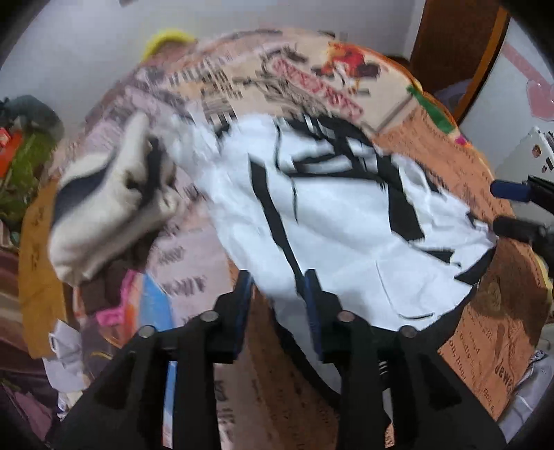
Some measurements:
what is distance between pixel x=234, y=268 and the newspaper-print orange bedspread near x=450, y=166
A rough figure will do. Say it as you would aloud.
Thirty-four centimetres.
